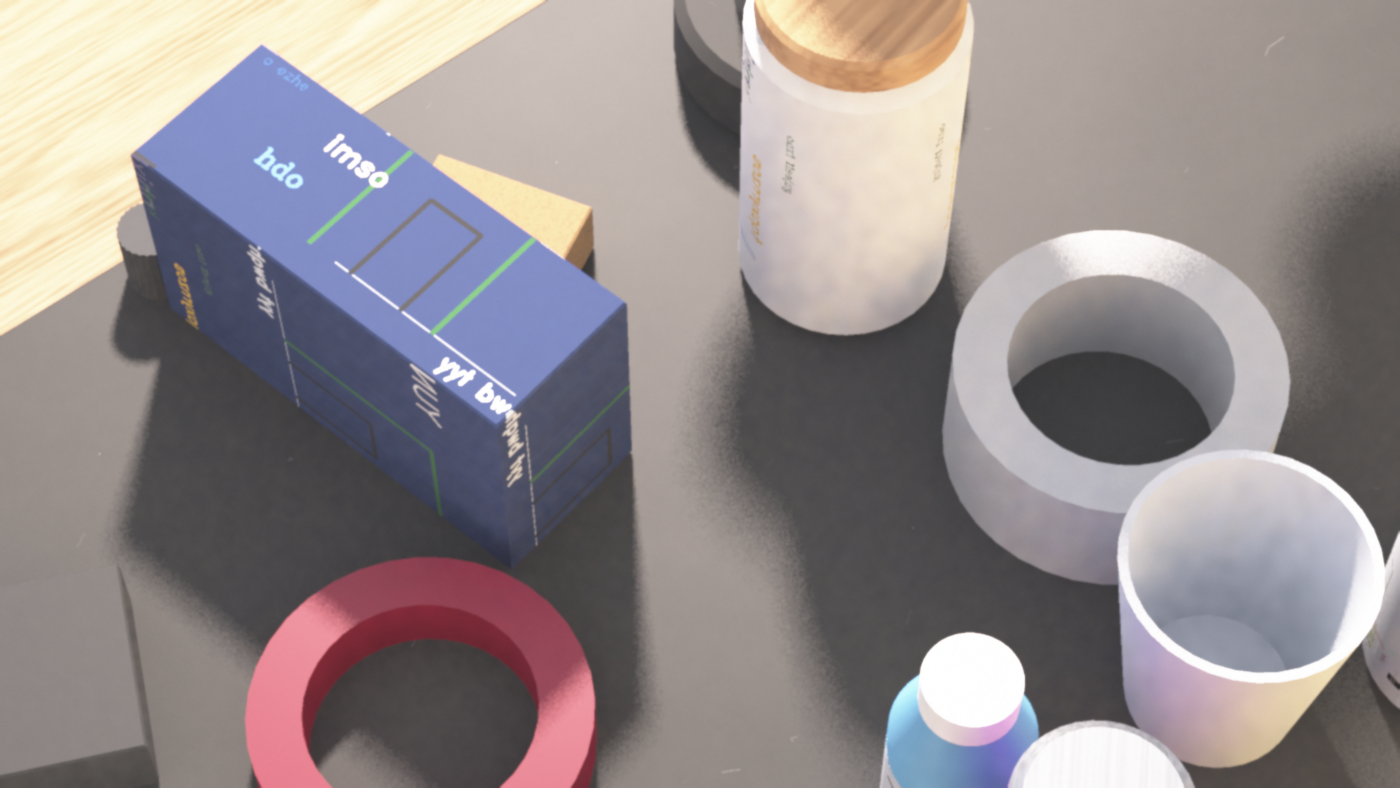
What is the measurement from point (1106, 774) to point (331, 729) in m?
0.28

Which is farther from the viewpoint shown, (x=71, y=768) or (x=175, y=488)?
(x=175, y=488)

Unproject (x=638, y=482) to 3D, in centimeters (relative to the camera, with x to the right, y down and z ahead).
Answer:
(-2.1, 3.0, 103.0)

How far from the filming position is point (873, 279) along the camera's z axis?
102.8cm

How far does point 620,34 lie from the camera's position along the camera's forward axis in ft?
3.72

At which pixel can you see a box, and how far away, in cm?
(389, 303), 95.8 cm

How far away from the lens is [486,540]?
1008mm

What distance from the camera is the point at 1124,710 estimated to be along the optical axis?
98.4cm

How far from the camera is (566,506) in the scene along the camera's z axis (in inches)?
40.03

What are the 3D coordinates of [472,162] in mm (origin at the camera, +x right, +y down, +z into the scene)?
(-84, -85, 1103)

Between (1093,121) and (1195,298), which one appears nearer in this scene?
(1195,298)

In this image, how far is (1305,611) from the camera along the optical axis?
967mm

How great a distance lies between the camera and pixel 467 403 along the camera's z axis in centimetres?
93.8

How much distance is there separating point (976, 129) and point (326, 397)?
0.875 ft

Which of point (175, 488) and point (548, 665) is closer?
point (548, 665)

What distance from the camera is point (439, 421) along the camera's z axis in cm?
96.3

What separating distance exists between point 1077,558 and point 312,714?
258 millimetres

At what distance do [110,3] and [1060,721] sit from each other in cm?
112.2

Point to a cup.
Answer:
[1239,600]
